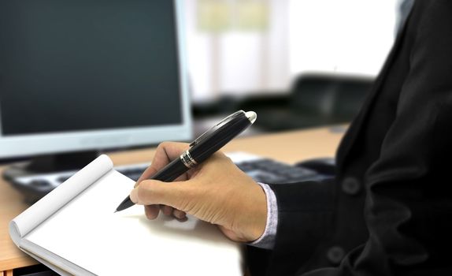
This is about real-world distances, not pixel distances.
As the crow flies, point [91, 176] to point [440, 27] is 33 centimetres.
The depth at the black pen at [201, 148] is 64 centimetres.
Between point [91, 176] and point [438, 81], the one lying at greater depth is point [91, 176].
